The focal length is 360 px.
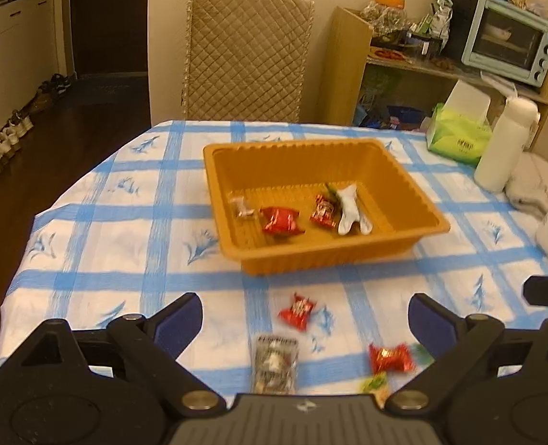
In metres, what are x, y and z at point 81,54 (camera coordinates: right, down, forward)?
(-1.775, -1.479, 2.642)

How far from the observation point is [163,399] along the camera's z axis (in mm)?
64

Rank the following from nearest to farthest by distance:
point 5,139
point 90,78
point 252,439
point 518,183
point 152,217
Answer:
point 252,439 < point 152,217 < point 518,183 < point 5,139 < point 90,78

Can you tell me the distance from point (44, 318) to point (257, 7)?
1.113m

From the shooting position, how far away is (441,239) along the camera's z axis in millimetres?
484

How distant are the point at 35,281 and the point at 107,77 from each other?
2.981 metres

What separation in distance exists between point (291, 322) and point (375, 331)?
0.301 feet

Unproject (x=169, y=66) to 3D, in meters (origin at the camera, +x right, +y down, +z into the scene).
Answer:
(-0.445, -0.638, 1.339)

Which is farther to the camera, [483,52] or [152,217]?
[483,52]

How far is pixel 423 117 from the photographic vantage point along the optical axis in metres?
1.354

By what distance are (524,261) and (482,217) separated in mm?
108

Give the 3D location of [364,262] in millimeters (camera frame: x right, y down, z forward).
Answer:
(113, 50, 438)

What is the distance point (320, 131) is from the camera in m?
0.688

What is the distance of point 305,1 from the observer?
1050 mm

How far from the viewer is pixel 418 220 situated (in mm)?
445

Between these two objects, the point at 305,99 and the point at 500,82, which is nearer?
the point at 500,82

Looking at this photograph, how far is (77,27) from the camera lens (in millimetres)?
2459

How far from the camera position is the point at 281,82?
4.004ft

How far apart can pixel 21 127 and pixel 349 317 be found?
2.503 m

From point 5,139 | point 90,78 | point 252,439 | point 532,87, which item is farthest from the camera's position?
point 90,78

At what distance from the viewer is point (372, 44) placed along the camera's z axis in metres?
1.174

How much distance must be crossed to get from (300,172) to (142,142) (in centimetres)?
29.2

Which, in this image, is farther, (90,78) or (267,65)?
(90,78)
